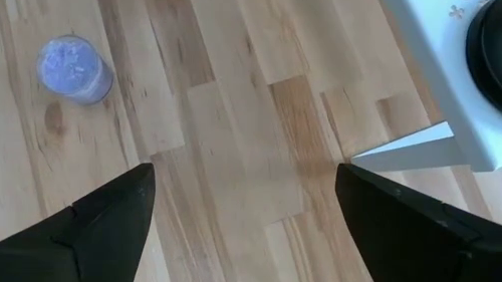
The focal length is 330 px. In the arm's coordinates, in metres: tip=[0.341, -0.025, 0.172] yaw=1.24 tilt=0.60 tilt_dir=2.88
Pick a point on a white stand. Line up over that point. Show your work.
White stand: pixel (426, 150)
Going straight down, the gripper lands at: (242, 190)
Error right in the image ≈ 0.102 m
Error up in the image ≈ 0.020 m
Image right, in the arm's axes = (cos(yaw), sin(yaw)) = (cos(1.24), sin(1.24)) = (0.325, 0.946)
Image up, in the arm's axes = (-sin(yaw), cos(yaw)) = (-0.946, 0.325)
Move = error right × image right + error up × image up = 0.102 × (0.325, 0.946) + 0.020 × (-0.946, 0.325) = (0.014, 0.103) m
Target = tip + move = (0.341, -0.025) + (0.014, 0.103) = (0.355, 0.078) m
Length of the move = √(0.014² + 0.103²) = 0.104 m
Lined up to begin with (within 0.02 m)? 0.104 ≥ 0.02, so no
